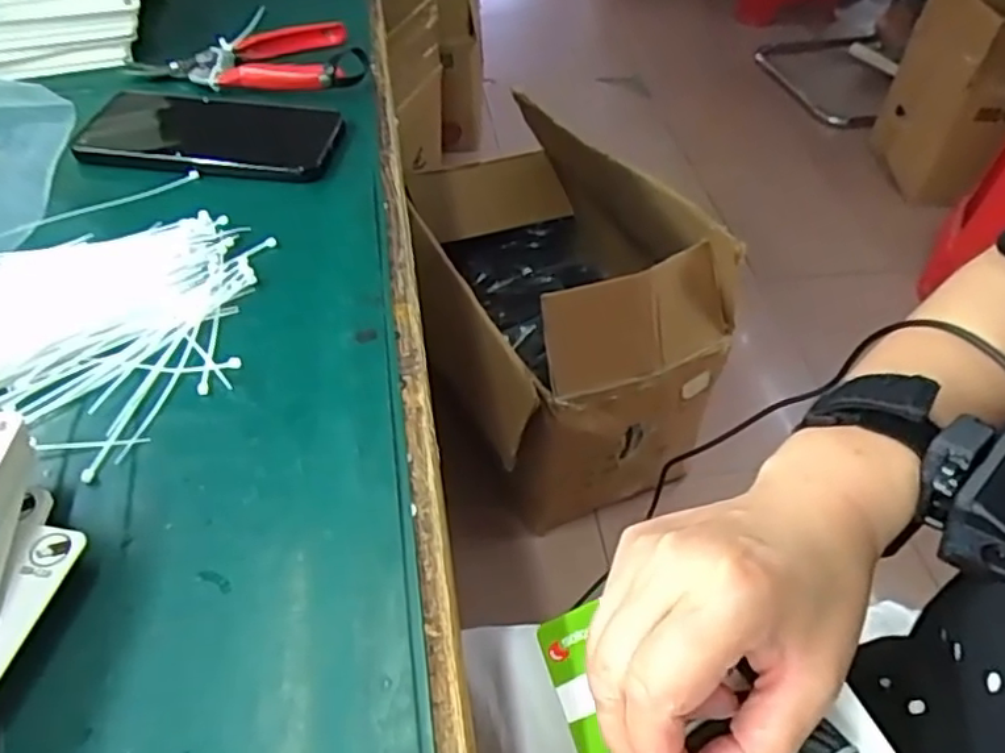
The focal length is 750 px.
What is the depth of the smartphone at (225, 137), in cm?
48.5
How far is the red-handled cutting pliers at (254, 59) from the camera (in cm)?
55.4
